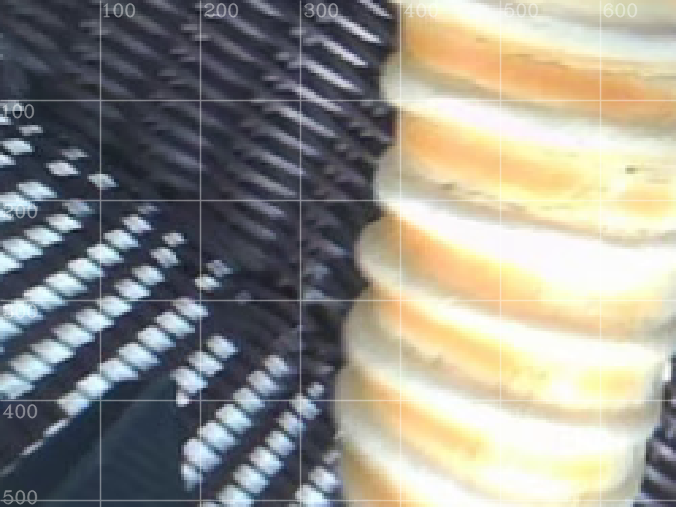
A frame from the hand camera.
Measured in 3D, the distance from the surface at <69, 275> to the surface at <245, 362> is 0.040m.
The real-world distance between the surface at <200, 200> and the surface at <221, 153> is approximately 0.012m.
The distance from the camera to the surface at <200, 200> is 0.272m.
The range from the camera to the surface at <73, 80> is 0.273m.
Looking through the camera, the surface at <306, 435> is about 0.261m away.
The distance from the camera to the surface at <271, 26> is 0.260m.
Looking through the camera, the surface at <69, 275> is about 0.258m away.
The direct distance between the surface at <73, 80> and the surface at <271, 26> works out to 0.047m.
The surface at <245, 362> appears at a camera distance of 0.264m.
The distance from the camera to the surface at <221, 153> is 0.268m.
